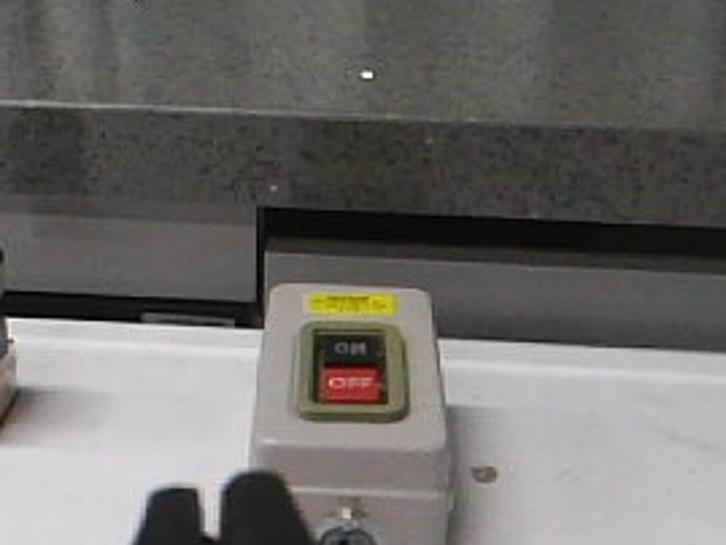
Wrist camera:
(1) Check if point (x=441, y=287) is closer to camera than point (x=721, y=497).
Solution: No.
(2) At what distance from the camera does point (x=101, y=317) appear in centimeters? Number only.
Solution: 54.8
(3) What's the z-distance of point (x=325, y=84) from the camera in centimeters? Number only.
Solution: 52.4
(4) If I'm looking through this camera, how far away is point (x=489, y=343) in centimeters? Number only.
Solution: 53.7
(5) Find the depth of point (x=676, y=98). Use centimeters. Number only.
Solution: 52.4
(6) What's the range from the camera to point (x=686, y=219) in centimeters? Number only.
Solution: 50.6
